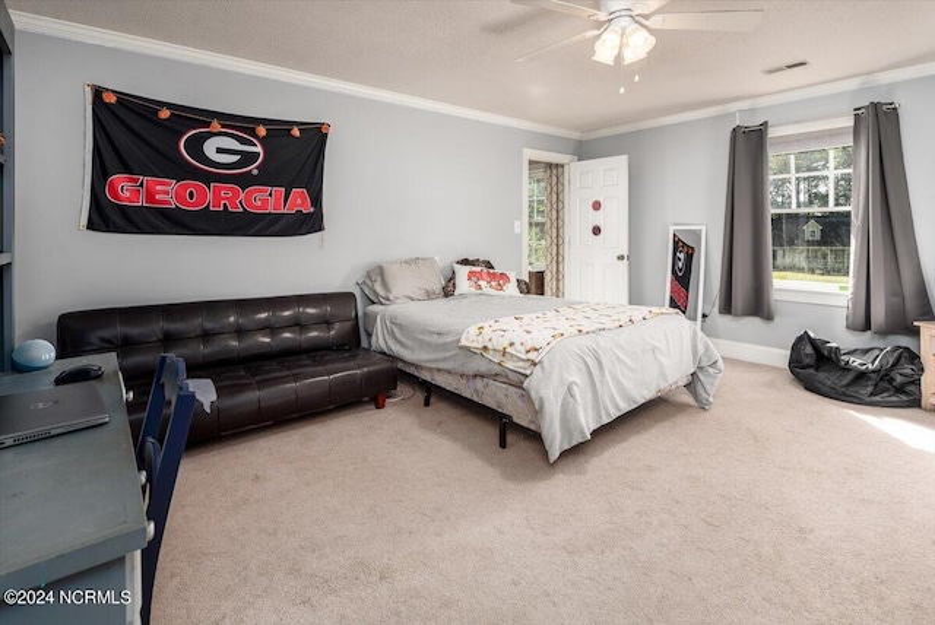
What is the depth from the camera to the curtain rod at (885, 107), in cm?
372.3
